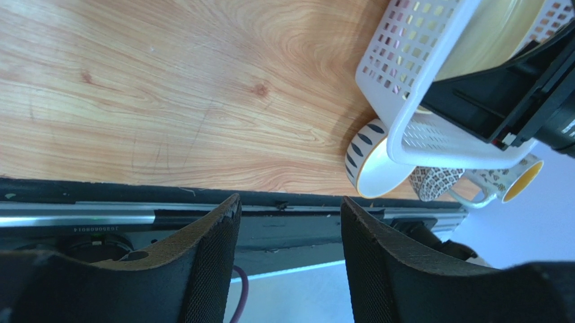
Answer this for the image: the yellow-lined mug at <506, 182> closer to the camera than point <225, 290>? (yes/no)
no
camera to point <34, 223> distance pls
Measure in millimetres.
~232 mm
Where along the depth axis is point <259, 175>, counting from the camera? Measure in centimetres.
~33.0 cm
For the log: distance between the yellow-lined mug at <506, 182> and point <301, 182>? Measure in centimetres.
~32.5 cm
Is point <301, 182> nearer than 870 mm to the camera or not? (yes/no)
yes
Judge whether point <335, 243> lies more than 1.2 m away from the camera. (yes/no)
no
